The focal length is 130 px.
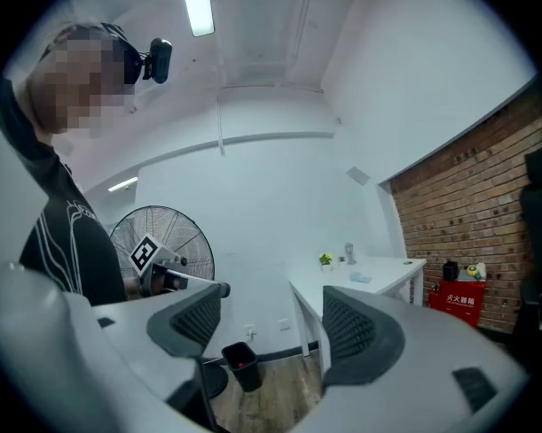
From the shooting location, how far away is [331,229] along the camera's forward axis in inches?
44.48

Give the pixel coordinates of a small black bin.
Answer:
(240, 364)

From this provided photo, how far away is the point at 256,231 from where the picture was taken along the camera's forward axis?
1.06 m

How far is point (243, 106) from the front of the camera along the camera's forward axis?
125.9 cm

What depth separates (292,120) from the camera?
1271mm

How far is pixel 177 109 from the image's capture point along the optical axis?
1189 millimetres

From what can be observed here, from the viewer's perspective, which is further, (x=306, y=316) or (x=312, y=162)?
(x=312, y=162)

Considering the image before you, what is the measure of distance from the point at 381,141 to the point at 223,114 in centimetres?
161.0

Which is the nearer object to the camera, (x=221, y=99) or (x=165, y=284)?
(x=165, y=284)

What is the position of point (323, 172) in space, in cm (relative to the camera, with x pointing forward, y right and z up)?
(123.8, 51.7, 43.8)

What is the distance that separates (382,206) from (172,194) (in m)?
1.95

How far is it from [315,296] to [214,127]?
1.65m

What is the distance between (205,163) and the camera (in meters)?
1.13

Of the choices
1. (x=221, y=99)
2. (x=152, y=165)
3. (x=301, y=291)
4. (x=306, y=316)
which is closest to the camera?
(x=301, y=291)

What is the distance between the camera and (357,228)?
1162mm

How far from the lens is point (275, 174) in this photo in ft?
3.86

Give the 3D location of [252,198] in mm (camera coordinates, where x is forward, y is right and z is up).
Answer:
(1113, -157, 149)

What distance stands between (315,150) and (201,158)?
1.15m
